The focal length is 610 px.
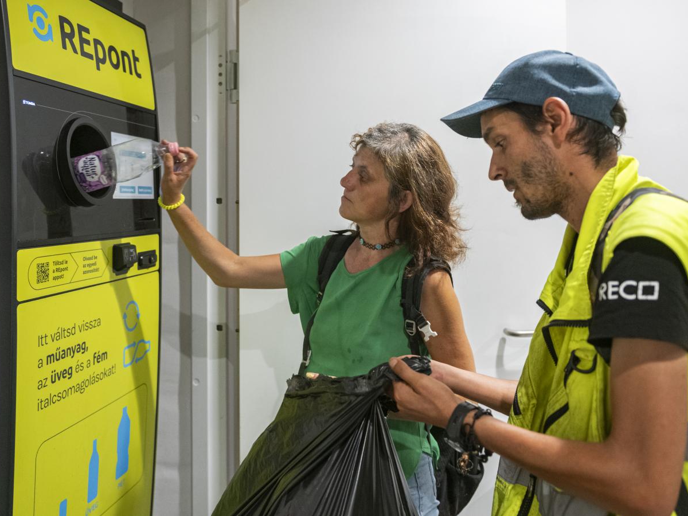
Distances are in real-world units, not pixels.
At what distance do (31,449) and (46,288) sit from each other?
0.30 metres

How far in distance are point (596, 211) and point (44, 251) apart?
0.95 m

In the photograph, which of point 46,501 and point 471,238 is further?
point 471,238

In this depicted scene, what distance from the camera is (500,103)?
103 cm

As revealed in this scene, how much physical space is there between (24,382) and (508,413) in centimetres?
90

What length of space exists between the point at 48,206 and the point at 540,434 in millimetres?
932

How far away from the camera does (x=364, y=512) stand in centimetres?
107

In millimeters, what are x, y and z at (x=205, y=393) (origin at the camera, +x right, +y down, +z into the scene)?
(-448, 437, 1949)

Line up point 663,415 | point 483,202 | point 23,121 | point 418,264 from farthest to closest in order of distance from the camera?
1. point 483,202
2. point 418,264
3. point 23,121
4. point 663,415

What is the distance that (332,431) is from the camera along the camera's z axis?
1130 mm

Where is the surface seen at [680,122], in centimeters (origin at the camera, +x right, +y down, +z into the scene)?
(106, -43, 201)

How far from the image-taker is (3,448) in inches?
41.0

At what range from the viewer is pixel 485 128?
1.08 m

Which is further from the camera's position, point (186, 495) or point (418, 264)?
point (186, 495)

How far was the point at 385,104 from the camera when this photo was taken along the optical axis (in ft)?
6.10

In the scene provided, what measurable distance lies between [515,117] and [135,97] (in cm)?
89

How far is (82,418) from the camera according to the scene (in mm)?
1257

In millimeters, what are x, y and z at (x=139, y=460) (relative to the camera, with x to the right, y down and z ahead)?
(-523, 519, 1532)

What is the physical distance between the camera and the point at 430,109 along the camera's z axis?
6.14 ft

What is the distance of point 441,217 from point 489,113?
1.45 feet

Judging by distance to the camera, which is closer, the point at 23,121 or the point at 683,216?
the point at 683,216

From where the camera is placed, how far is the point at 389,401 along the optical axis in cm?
113

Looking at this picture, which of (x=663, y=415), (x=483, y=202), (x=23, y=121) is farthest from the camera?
(x=483, y=202)
